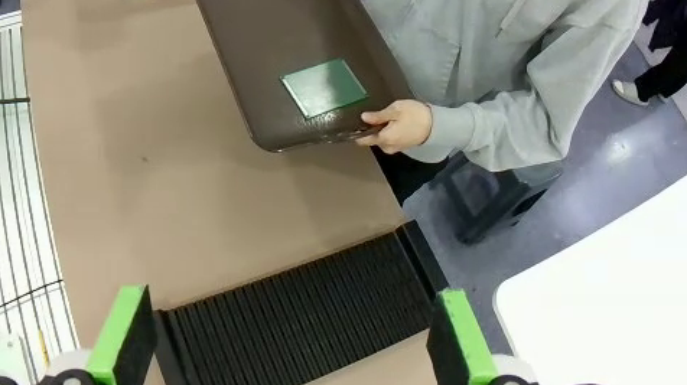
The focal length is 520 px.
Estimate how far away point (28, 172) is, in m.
0.973
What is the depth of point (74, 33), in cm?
99.5
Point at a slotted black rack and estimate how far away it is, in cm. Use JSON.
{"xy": [237, 346], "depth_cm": 73.9}
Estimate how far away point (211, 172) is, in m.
0.897
